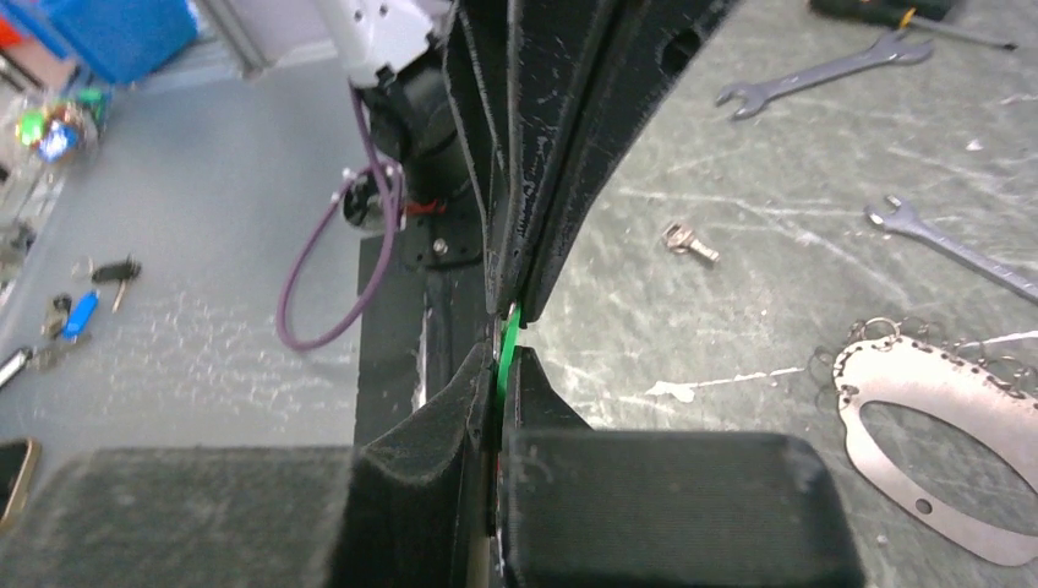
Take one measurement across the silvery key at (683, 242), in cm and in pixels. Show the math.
True size ≈ 3.9 cm
Opposite edges: (667, 228), (701, 258)
Size in pixels = √((701 - 667)² + (258 - 228)²) = 45 px
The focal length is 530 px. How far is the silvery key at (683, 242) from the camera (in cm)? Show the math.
Distance from the camera = focal length × true size / size in pixels = 530 × 3.9 / 45 = 45.9 cm
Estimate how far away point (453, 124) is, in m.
0.424
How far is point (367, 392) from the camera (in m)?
0.420
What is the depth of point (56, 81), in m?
0.729
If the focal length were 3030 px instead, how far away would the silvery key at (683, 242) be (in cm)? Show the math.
Distance from the camera = focal length × true size / size in pixels = 3030 × 3.9 / 45 = 262.6 cm
